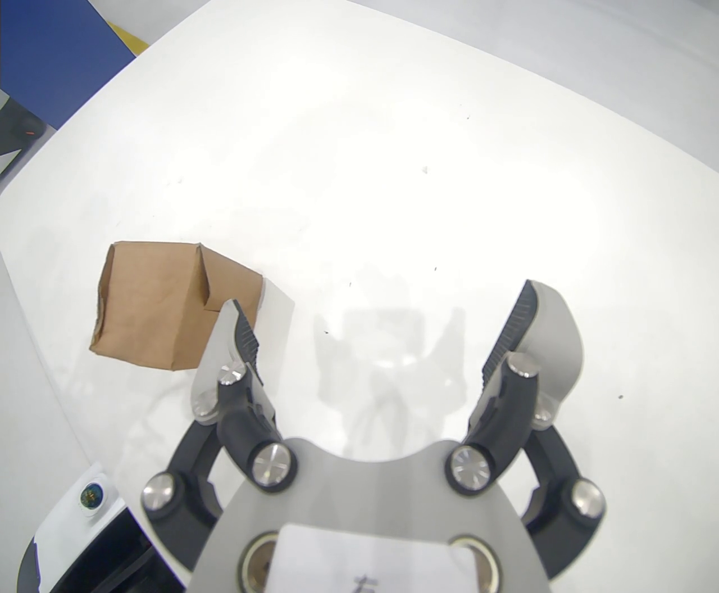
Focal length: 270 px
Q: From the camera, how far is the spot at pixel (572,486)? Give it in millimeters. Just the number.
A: 64
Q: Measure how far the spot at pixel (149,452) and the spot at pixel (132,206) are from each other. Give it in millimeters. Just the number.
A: 271
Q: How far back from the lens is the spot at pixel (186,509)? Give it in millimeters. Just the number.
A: 60
